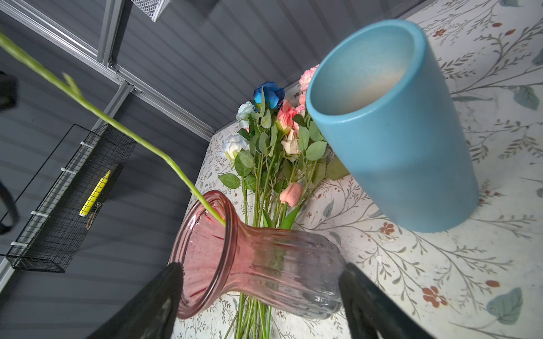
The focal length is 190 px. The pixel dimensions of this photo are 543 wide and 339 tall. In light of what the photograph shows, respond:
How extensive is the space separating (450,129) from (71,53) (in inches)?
40.90

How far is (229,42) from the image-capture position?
534 mm

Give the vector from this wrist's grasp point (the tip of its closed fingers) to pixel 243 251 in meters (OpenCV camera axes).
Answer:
(-0.018, 0.016, 0.066)

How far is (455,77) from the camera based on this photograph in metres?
0.274

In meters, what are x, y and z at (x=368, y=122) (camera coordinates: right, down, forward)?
(0.059, -0.023, 0.107)

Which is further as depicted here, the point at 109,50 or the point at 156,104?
the point at 156,104

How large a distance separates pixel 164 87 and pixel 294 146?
0.656 meters

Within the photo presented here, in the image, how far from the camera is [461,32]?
29.3cm

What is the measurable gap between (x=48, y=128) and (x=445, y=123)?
36.71 inches

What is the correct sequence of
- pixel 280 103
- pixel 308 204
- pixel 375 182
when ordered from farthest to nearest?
pixel 280 103 > pixel 308 204 > pixel 375 182

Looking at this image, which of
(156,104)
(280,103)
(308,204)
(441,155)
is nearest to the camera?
(441,155)

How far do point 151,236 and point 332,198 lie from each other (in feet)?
2.342

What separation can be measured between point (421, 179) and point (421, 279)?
0.145m

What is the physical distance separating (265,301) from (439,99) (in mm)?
219

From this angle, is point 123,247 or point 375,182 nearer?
point 375,182

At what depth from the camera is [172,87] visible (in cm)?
76.4

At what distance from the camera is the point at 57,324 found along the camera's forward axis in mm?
541

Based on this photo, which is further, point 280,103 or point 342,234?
point 280,103

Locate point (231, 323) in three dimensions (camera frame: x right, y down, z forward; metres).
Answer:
(-0.064, 0.297, 0.385)

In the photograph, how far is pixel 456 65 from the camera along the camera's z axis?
0.917 ft

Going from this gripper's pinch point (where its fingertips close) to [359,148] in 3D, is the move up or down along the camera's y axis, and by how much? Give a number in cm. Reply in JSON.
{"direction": "up", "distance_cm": 6.2}

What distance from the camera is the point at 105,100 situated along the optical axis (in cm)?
72.0

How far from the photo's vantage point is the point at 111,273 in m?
0.638

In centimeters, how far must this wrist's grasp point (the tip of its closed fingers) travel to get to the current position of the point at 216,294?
6.7

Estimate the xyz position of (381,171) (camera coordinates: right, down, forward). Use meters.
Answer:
(0.087, 0.003, 0.140)

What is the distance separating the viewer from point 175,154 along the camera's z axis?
863mm

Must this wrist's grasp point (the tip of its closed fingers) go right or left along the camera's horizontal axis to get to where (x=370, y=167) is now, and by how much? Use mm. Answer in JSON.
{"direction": "right", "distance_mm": 78}
